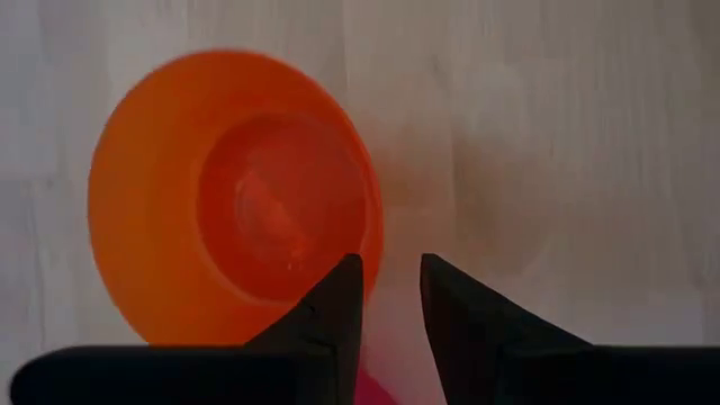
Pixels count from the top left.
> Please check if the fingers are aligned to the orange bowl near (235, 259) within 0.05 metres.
nope
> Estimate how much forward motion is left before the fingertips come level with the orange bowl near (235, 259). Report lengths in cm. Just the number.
6.2
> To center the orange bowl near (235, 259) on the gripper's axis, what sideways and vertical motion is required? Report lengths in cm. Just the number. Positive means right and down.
(-7.3, 3.0)
